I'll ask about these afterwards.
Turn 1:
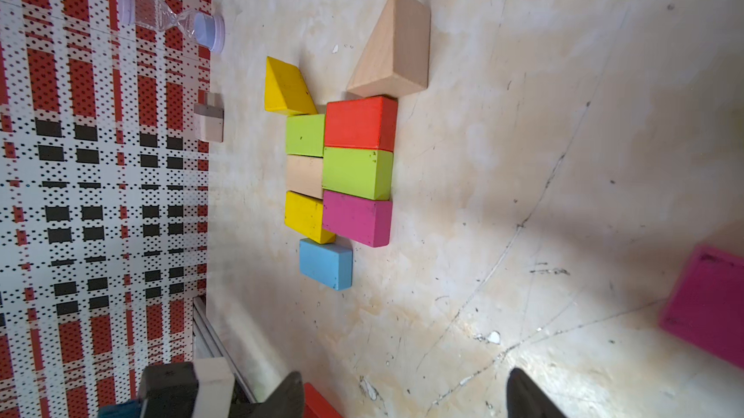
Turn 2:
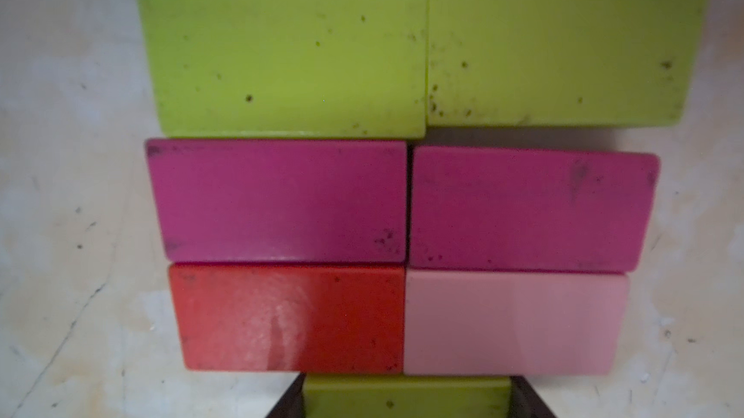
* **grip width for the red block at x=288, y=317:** 2.9 cm
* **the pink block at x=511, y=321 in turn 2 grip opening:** 2.9 cm
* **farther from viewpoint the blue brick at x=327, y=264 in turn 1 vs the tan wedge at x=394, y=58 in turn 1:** the blue brick
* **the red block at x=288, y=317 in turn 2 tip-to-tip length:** 6.0 cm
